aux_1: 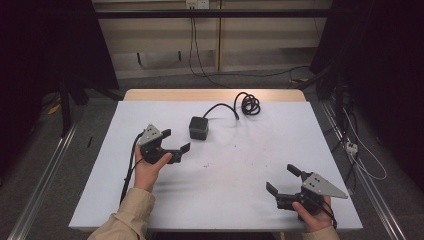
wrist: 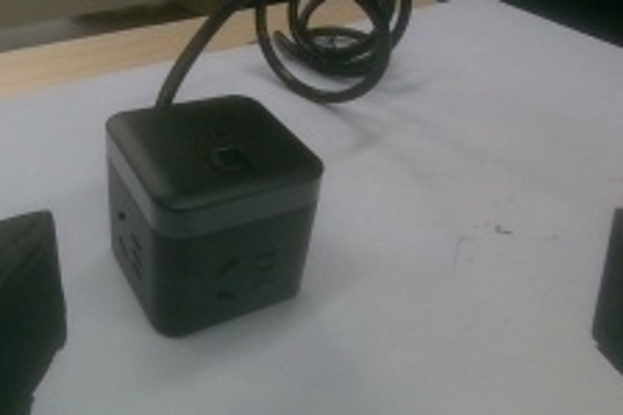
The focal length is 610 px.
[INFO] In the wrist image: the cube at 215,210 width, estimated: 72 mm
